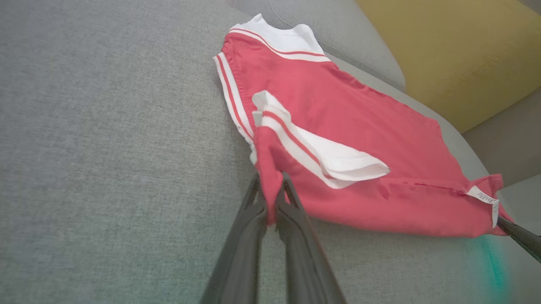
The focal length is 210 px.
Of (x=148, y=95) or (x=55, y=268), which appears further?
(x=148, y=95)

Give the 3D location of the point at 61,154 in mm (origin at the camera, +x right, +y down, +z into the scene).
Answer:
(-123, -4, 116)

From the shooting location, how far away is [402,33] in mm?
799

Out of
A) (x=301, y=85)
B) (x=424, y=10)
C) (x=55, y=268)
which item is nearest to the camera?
(x=55, y=268)

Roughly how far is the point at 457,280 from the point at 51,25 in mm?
472

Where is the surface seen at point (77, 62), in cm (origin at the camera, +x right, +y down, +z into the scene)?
(-14.3, -7.3, 14.6)

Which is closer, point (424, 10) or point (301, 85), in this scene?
point (301, 85)

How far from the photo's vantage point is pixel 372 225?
172 millimetres

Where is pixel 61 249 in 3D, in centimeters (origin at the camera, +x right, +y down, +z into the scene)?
(-10.6, 4.5, 9.9)

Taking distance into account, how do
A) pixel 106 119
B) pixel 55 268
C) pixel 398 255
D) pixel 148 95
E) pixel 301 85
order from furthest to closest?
pixel 301 85, pixel 398 255, pixel 148 95, pixel 106 119, pixel 55 268

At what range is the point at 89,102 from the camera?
0.136 metres

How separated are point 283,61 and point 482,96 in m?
0.765

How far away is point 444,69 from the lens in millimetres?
639

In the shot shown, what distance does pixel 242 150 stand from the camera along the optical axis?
17.1 cm

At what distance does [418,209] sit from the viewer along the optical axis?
0.224 metres

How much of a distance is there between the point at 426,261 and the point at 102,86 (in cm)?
33.9

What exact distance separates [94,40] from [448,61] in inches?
34.67

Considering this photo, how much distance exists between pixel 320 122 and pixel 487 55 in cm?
69.9

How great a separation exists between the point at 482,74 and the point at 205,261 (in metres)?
0.863

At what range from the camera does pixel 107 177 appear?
0.121 m

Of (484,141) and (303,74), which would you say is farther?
(484,141)

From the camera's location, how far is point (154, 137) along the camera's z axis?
0.144 m

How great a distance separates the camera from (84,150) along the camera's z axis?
0.400ft
